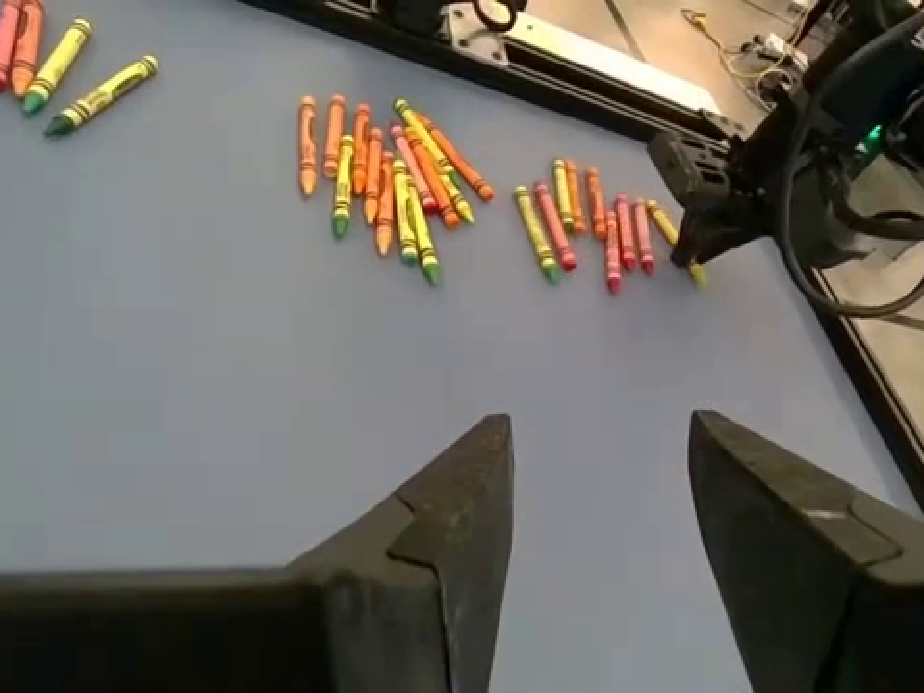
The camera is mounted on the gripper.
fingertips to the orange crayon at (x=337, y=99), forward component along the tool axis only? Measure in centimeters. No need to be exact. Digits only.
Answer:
36
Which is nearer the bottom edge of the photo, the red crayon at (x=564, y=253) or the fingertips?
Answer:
the fingertips
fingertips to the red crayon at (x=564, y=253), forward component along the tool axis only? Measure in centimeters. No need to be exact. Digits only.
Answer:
33
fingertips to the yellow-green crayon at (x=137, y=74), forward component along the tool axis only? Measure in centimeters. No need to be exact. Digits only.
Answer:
29
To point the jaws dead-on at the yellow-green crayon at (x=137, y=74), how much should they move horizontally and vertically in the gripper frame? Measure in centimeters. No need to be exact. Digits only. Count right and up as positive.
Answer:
[-24, 7]
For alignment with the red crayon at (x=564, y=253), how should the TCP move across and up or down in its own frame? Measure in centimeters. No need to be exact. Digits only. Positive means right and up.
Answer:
[1, -4]
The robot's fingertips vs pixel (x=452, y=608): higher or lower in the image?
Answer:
higher
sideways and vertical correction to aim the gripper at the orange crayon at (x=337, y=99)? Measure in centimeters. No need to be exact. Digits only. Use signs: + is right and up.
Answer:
[-14, 6]
